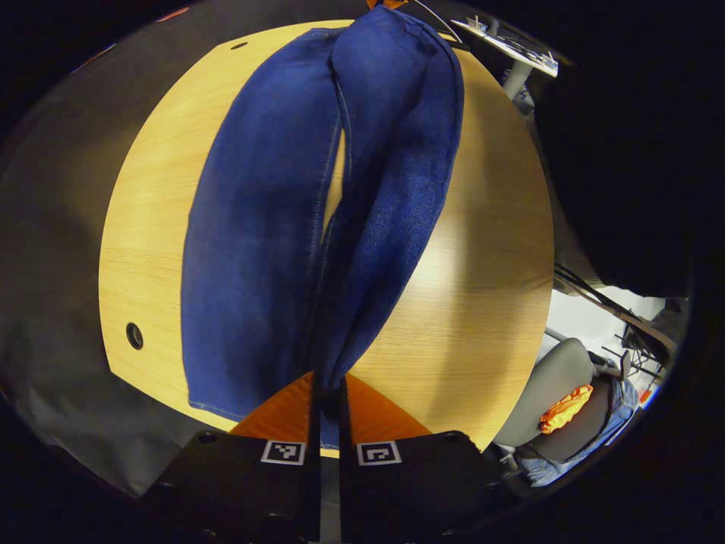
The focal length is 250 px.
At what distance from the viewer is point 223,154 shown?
0.454 ft

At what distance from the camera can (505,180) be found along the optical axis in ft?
0.431

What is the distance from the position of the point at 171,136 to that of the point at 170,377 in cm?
29.6

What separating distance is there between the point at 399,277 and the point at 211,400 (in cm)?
19.1

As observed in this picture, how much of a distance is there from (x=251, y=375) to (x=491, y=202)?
0.210 metres

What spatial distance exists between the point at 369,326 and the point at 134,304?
24.1cm

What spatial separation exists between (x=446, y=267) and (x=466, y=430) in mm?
153

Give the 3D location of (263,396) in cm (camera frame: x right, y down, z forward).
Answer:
(-6.9, 10.4, 14.4)

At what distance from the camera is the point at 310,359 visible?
5.46 inches

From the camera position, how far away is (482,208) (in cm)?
13.5

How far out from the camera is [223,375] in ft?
0.482

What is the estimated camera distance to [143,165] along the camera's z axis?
16.1 centimetres

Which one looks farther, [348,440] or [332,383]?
[332,383]

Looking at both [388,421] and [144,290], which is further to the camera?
[144,290]

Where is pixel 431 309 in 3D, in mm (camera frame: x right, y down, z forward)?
(43, 25, 142)

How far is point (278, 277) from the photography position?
0.146 m

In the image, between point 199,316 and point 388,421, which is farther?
point 199,316

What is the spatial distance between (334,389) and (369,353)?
34 mm

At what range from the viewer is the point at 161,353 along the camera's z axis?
0.165m

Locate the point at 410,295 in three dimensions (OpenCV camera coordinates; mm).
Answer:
(29, 16, 143)

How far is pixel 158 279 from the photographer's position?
0.165m
